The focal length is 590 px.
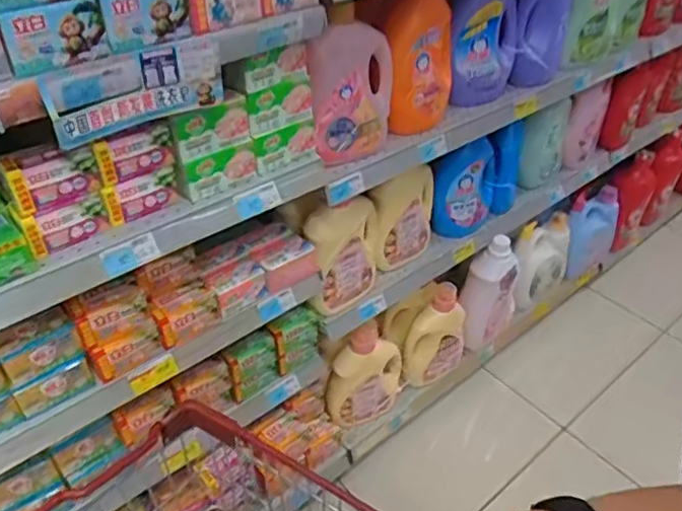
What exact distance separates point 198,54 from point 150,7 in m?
0.075

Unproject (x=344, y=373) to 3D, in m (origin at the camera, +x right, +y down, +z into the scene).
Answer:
(0.008, 0.270, 1.349)

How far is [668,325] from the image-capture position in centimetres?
169.8

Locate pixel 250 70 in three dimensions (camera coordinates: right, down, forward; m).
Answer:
(-0.133, -0.270, 0.863)

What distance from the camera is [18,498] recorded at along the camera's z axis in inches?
38.09

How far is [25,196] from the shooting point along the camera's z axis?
0.746 metres

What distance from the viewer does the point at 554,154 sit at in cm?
139.9

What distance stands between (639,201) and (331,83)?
3.642 feet

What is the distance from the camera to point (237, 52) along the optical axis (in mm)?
781

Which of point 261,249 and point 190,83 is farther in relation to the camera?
point 261,249

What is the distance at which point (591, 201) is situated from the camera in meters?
1.577

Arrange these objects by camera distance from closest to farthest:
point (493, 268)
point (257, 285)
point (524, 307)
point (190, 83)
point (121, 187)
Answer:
point (190, 83) → point (121, 187) → point (257, 285) → point (493, 268) → point (524, 307)

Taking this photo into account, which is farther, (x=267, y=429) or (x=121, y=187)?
(x=267, y=429)

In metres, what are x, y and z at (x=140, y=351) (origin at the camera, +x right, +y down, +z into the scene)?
(-0.323, 0.155, 0.952)

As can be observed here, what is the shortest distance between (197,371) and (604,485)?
106.0 cm

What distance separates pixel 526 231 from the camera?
1529 millimetres

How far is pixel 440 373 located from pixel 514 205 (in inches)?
18.27

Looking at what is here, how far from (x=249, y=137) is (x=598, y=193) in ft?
3.465

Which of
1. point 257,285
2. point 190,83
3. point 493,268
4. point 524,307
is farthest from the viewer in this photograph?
point 524,307

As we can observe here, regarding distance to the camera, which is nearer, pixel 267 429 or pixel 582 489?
pixel 267 429

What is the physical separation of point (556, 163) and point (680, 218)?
2.584 feet

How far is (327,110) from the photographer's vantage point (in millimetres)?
1005

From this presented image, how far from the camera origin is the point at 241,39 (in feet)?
2.540
